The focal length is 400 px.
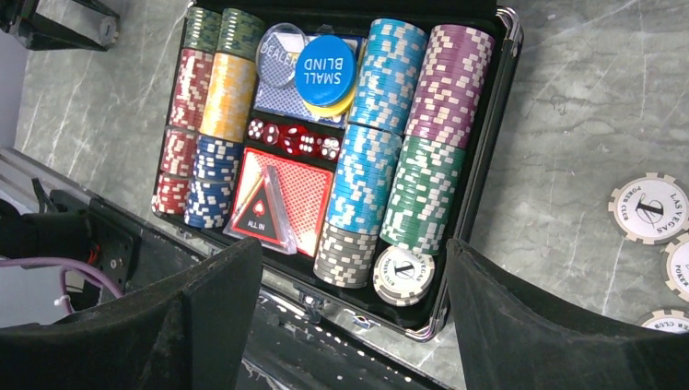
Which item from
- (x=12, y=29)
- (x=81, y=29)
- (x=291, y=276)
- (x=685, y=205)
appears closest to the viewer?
(x=685, y=205)

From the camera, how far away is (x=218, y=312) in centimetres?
10.8

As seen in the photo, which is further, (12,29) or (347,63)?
(12,29)

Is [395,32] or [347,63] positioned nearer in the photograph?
[395,32]

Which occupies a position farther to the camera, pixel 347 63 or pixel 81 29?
pixel 81 29

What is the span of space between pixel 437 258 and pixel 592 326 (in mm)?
187

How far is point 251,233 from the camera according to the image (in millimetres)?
318

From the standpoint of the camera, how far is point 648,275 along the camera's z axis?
21.2 cm

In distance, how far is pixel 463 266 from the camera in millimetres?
115

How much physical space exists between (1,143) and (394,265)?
2.335 feet

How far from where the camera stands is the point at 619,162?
220 mm

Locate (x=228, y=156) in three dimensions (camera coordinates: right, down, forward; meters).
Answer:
(-0.096, -0.032, 0.339)

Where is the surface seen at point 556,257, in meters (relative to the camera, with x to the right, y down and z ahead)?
(0.130, 0.038, 0.236)

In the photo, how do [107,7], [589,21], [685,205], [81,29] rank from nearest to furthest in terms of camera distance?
[685,205]
[589,21]
[107,7]
[81,29]

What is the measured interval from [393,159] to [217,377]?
0.18 metres

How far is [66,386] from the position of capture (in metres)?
0.06

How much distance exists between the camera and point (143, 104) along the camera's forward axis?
46.6 cm

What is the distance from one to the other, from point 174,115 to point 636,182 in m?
0.35

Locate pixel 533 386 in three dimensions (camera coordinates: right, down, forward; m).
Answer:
(0.033, 0.033, 0.067)

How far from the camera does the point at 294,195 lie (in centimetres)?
31.0

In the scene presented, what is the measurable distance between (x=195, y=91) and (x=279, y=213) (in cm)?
13.7

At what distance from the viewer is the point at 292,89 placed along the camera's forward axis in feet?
1.02

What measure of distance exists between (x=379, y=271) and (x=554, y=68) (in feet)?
0.55
